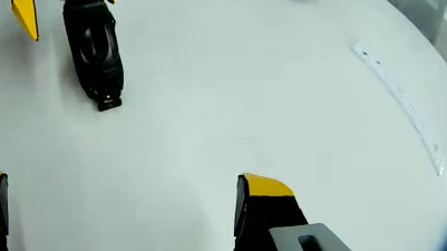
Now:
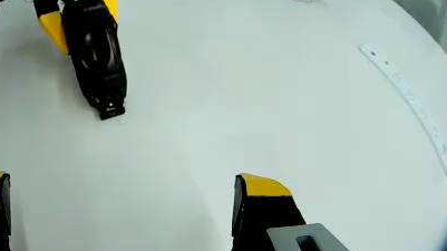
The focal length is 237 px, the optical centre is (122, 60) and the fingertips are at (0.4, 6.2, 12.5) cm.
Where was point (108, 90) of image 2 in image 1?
[106, 83]
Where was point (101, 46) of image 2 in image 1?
[100, 41]
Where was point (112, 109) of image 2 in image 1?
[109, 101]
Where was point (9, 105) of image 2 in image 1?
[9, 100]
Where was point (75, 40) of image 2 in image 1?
[75, 35]
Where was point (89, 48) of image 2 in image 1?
[89, 43]
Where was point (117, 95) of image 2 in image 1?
[114, 88]
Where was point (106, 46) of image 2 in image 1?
[104, 41]
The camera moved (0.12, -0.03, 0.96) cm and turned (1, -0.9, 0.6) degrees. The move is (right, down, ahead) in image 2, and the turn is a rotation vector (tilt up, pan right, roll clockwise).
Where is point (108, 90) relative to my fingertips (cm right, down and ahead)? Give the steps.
Match in image 1: (106, 83)
Lens distortion: small
With the camera's turn undone = (106, 83) rotated by (-1, 0.9, -0.6) degrees = (110, 87)
Disparity in y = 87 - 90 = -3 px, too small to triangulate
Depth by eye ≈ 20.6 cm
Right of the camera = (x - centre x) * depth / focal length = (108 - 122) * 20.6 / 237 = -1.2 cm
Down from the camera = (y - centre y) * depth / focal length = (90 - 60) * 20.6 / 237 = 2.6 cm
Offset = (right, down, depth) - fingertips = (-1.2, 2.6, 20.6) - (0.4, 6.2, 12.5) = (-1.6, -3.6, 8.1) cm
Between the fingers? no
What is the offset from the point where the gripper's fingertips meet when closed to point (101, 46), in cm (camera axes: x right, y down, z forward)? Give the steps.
Match in image 1: (100, 41)
Lens distortion: small
With the camera's turn undone = (100, 41) rotated by (-1, 0.9, -0.6) degrees = (104, 45)
Disparity in x = 104 - 101 = 3 px, too small to triangulate
Depth by eye ≈ 19.6 cm
Right of the camera = (x - centre x) * depth / focal length = (101 - 122) * 19.6 / 237 = -1.7 cm
Down from the camera = (y - centre y) * depth / focal length = (46 - 60) * 19.6 / 237 = -1.2 cm
Offset = (right, down, depth) - fingertips = (-1.7, -1.2, 19.6) - (0.4, 6.2, 12.5) = (-2.1, -7.4, 7.1) cm
Between the fingers? no
